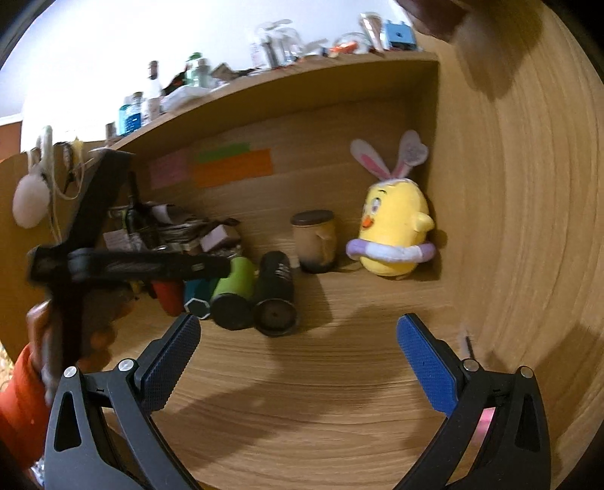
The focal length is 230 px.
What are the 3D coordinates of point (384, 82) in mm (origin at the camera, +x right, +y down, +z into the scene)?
(142, -276, 291)

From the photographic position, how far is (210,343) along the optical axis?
12.23 inches

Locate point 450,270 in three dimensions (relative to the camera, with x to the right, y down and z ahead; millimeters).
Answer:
(242, 33, 310)

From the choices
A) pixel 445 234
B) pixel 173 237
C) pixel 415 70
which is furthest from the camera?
pixel 173 237

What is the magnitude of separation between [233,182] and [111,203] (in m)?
0.441

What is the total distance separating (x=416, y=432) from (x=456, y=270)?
240mm

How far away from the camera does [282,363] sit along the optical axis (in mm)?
260

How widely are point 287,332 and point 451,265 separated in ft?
0.891

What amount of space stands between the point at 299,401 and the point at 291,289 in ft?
0.560

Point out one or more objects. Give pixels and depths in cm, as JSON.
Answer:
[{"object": "black cylindrical tumbler", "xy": [276, 286], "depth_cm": 32.9}, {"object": "yellow plush chick", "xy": [395, 230], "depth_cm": 34.9}, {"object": "lidded beige mug", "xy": [315, 241], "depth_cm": 44.8}]

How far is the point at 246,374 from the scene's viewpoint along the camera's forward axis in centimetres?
24.6

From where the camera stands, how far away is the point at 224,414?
7.46 inches

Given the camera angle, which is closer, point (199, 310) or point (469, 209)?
point (469, 209)

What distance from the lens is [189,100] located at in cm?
26.8

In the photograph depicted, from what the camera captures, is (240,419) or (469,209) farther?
(469,209)

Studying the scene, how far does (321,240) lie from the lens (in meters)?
0.446

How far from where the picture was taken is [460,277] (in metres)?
0.274

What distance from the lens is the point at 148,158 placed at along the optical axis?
0.522m
